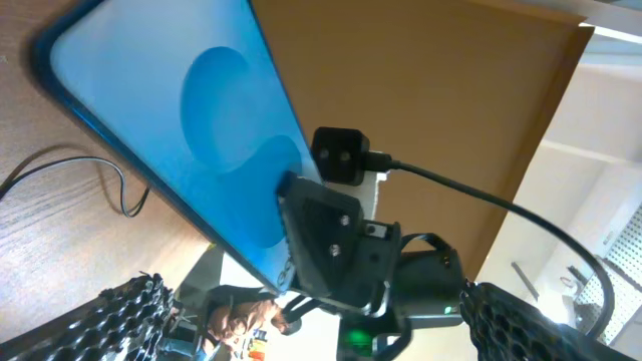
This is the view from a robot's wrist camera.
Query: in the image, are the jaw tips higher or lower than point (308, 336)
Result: higher
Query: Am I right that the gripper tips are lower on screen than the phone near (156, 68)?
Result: yes
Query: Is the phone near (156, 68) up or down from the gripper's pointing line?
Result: up
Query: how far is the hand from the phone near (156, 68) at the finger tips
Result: 8.0 centimeters
